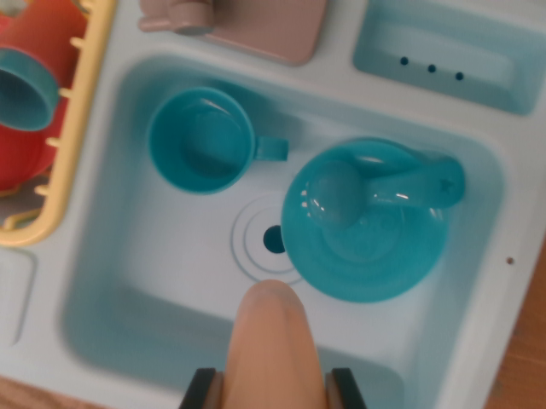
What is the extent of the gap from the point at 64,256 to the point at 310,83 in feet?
0.505

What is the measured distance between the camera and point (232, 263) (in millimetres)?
330

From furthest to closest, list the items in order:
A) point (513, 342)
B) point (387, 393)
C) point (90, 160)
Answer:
point (513, 342), point (387, 393), point (90, 160)

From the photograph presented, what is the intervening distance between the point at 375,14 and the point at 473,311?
0.163 metres

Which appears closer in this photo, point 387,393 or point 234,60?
point 234,60

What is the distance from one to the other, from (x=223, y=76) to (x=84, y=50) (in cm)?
7.0

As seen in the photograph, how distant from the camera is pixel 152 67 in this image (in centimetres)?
27.2

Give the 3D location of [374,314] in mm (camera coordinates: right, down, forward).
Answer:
(61, 66, 326)

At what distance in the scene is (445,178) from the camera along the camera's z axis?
30.1cm

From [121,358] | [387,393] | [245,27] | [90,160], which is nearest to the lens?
[245,27]

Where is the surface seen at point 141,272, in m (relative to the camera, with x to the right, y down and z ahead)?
(-0.086, 0.039, 0.330)

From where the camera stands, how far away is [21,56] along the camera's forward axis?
0.246m

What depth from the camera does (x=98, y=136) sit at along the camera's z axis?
26.5 centimetres

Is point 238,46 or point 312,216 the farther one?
point 312,216

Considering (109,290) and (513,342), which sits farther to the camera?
(513,342)

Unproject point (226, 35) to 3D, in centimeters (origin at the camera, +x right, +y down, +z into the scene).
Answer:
(-2.3, -8.1, 24.2)

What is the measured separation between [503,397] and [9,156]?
0.359 meters

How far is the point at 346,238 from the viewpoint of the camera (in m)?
0.317

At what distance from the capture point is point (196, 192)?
0.282 metres

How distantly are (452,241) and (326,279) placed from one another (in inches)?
3.05

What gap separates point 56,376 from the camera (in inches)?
10.94

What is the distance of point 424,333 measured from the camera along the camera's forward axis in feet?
1.028

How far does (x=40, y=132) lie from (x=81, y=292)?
3.77 inches
